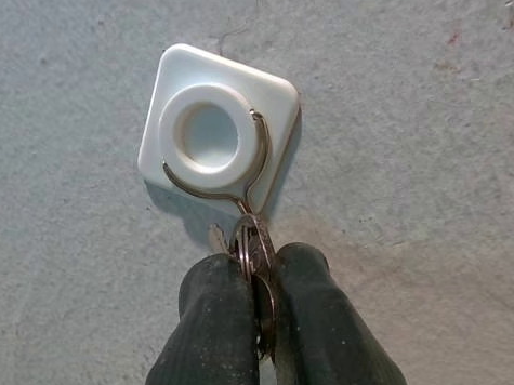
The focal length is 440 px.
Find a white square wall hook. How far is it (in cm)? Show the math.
Pixel: (221, 121)
Edge pixels: (150, 108), (282, 155)
Span in pixels = √((282 − 150)² + (155 − 108)²) = 140 px
Real span ≈ 4.1 cm
Depth = focal length × real span / span in pixels = 440 × 4.1 / 140 = 12.9 cm
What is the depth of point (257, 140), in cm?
11.7
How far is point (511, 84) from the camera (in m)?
0.10
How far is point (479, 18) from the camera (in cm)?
10.2
